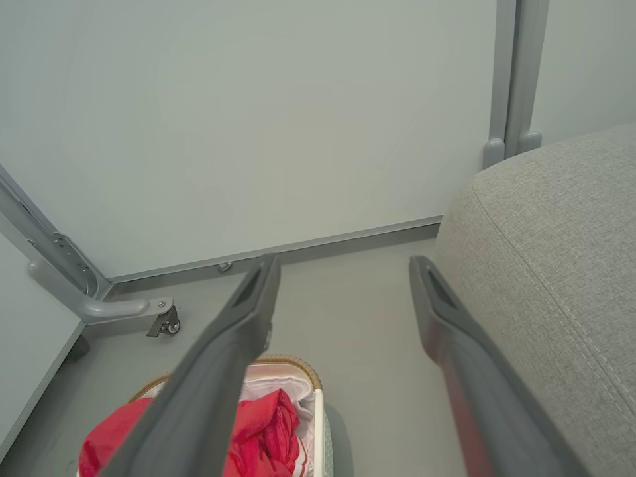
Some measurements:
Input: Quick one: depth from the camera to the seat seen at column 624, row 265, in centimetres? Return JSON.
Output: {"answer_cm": 20.7}
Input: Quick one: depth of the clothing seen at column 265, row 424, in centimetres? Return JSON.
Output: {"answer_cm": 36.8}
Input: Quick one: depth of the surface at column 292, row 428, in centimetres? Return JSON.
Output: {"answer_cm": 39.5}
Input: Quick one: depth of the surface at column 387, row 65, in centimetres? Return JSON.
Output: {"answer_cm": 52.3}
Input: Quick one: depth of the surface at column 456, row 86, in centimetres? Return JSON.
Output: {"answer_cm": 53.8}
